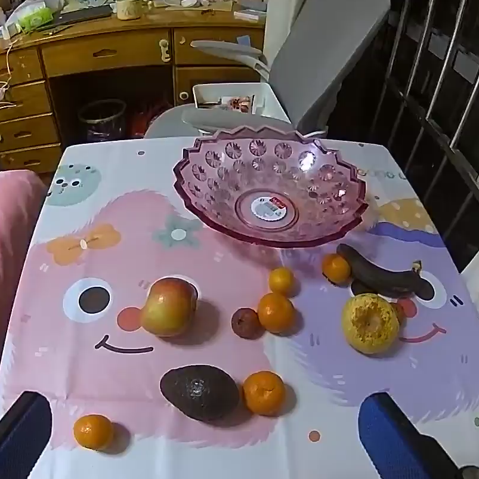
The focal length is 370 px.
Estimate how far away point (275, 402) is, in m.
0.357
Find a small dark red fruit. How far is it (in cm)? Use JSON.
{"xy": [245, 323], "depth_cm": 41.5}
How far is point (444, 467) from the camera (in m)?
0.069
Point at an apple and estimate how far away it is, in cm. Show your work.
Pixel: (169, 306)
Opposite edges: (158, 336), (181, 279)
Size in the image = √((181 − 158)² + (336 − 279)²) = 61 px
True size ≈ 6.7 cm
Distance from the camera = focal length × true size ÷ size in the image = 370 × 6.7 ÷ 61 = 40.6 cm
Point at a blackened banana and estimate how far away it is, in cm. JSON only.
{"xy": [385, 272], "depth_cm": 45.1}
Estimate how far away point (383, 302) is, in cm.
38.7
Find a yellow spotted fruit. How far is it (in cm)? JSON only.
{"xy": [370, 323], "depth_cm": 38.4}
